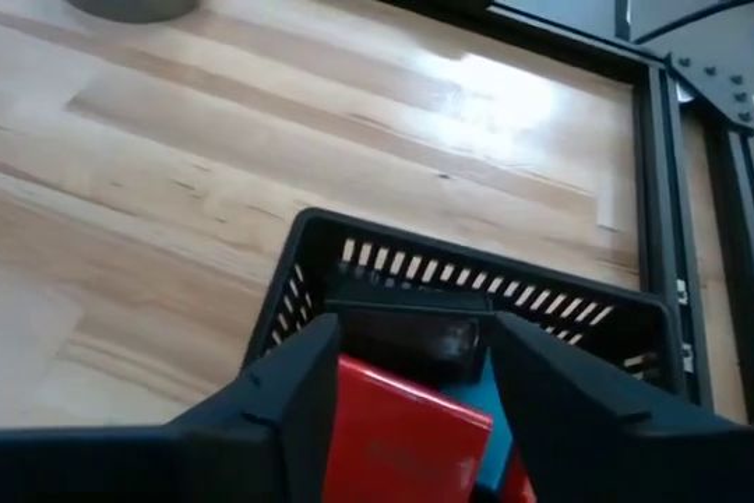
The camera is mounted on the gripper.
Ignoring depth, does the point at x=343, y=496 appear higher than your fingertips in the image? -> No.
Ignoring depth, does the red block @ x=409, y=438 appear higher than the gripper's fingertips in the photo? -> No.
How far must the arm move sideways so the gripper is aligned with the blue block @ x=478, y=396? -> Right: 2.6cm.
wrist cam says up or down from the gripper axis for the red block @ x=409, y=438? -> Down.
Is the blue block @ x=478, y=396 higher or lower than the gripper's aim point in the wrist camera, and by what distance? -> Down: 5.6cm.
